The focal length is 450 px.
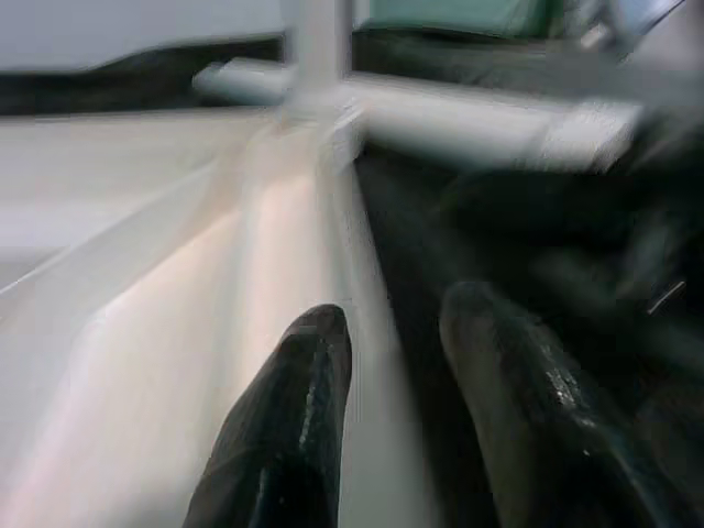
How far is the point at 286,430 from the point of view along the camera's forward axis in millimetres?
62

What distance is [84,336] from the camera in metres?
0.172

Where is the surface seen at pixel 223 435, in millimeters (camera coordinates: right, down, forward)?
(-20, 25, 66)

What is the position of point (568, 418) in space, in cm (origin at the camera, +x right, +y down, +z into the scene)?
(2.8, 2.1, 5.9)

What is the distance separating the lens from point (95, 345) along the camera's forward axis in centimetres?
17.0

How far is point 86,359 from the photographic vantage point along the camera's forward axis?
0.545 ft

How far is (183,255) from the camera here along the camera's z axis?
20.3cm

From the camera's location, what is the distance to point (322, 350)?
0.255 ft

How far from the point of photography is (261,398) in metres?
0.066

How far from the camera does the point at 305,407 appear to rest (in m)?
0.066

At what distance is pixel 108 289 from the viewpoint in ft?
0.599
